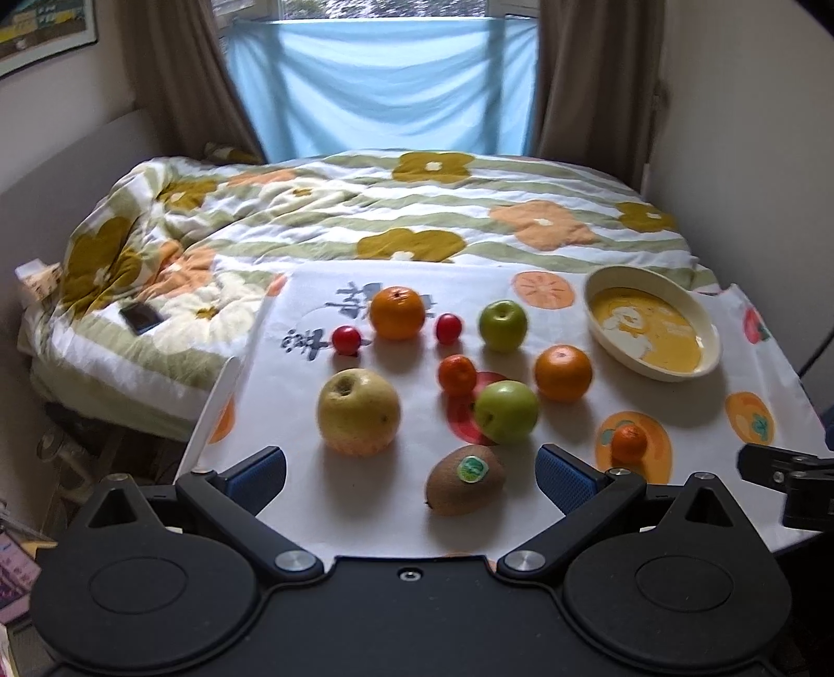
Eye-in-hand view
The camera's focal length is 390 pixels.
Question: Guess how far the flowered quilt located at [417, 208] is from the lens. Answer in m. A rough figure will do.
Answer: Around 1.02 m.

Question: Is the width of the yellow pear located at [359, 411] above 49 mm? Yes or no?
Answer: Yes

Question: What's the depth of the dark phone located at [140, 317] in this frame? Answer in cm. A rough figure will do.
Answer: Estimated at 75 cm.

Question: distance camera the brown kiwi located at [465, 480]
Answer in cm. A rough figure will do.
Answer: It's about 27 cm away.

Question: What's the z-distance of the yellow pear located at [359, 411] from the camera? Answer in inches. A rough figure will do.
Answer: Close to 12 in.

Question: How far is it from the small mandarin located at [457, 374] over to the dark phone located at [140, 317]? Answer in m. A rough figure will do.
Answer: My estimate is 0.79 m.

